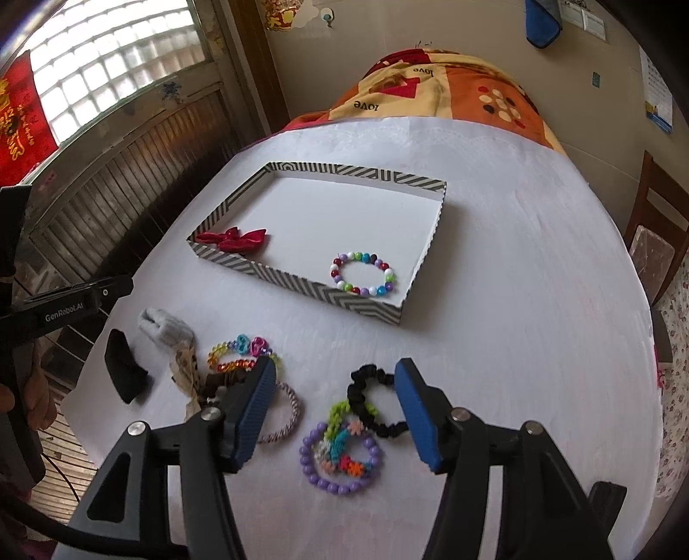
- what depth is the leopard-print bow at [185, 371] at
In centimetres, please.
- 23.0 cm.
- Work out whether the orange patterned blanket at [452, 95] or the fluffy white hair clip at [164, 330] is the more distant one.
- The orange patterned blanket.
- Along the viewing direction, how far away is pixel [250, 227] (centimetres)?
- 39.0 cm.
- What's the depth of pixel [150, 103] in this frame (centimetres)?
- 36.5 cm.
- closest to cam between pixel [269, 229] and the black scrunchie at [375, 401]?
- The black scrunchie at [375, 401].
- Depth to the black clip at [123, 371], please. In centimetres, please.
- 24.2 cm.
- Give me the depth of pixel [141, 401]. In centimetres, please.
- 24.8 cm.
